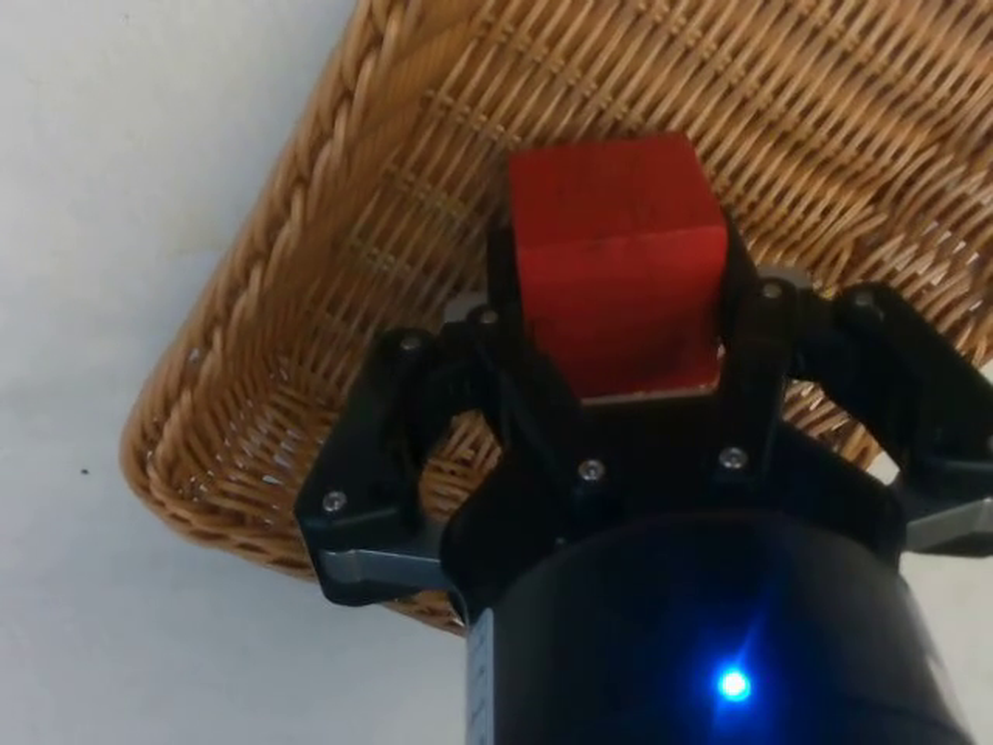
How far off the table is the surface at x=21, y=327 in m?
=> approx. 0.00m
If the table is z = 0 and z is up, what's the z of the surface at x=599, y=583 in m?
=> approx. 0.19m
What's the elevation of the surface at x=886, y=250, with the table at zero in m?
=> approx. 0.03m
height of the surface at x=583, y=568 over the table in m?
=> approx. 0.19m
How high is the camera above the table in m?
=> approx. 0.27m
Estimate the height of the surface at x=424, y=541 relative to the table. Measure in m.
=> approx. 0.16m
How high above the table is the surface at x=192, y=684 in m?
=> approx. 0.00m
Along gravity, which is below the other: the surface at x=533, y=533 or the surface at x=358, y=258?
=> the surface at x=358, y=258
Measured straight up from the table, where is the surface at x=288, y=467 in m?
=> approx. 0.04m
